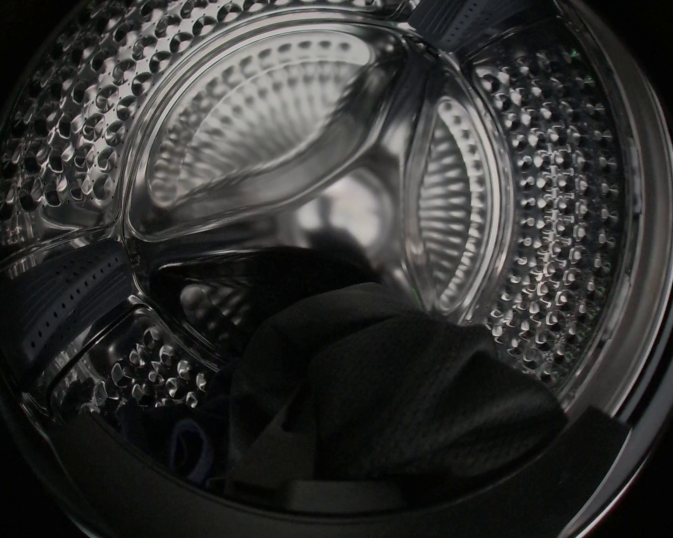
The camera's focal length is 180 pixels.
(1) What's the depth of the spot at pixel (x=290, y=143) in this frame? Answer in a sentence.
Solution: It's about 4.8 inches away.
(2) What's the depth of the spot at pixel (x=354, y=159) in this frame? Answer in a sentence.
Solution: It's about 5.2 inches away.
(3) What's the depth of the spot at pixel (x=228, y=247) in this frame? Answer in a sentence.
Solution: It's about 5.9 inches away.
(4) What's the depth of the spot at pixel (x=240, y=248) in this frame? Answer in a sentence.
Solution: It's about 5.9 inches away.
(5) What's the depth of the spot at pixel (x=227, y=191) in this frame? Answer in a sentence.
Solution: It's about 5.2 inches away.
